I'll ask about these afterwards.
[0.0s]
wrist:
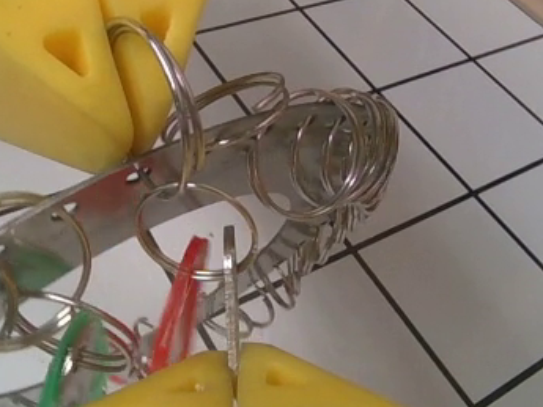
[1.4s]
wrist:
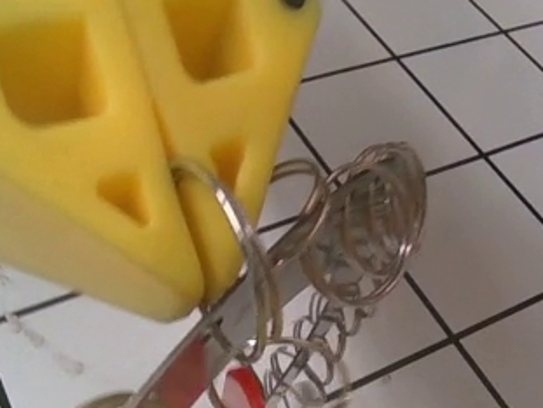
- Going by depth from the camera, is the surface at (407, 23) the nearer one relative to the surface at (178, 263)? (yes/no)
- no
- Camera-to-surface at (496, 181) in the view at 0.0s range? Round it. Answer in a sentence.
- I'd say 16 inches.
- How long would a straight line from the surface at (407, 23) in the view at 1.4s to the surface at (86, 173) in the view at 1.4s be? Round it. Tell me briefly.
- Around 19 inches, point to point.
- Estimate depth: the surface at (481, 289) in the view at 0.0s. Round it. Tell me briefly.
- Roughly 14 inches.
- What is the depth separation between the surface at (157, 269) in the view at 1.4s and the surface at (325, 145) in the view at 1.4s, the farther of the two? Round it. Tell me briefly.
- 13 inches, approximately.
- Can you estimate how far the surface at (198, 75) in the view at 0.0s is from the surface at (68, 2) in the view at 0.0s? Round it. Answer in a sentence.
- I'd say 14 inches.
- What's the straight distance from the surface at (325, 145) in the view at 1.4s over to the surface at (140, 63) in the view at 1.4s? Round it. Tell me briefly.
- Best guess: 13 inches.
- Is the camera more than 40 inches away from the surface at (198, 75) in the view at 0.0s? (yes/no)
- no
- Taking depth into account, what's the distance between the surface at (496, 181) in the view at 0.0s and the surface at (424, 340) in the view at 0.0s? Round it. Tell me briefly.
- Just about 5 inches.
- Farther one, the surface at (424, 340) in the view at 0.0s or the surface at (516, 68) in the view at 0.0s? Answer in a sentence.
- The surface at (516, 68) in the view at 0.0s sits farther back.
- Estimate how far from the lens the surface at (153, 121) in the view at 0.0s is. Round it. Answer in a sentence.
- That's 3 inches.
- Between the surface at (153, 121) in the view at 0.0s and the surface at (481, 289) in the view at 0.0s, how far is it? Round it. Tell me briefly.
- About 12 inches, straight-line.
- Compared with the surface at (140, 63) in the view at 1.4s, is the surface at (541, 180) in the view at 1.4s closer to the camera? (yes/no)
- no
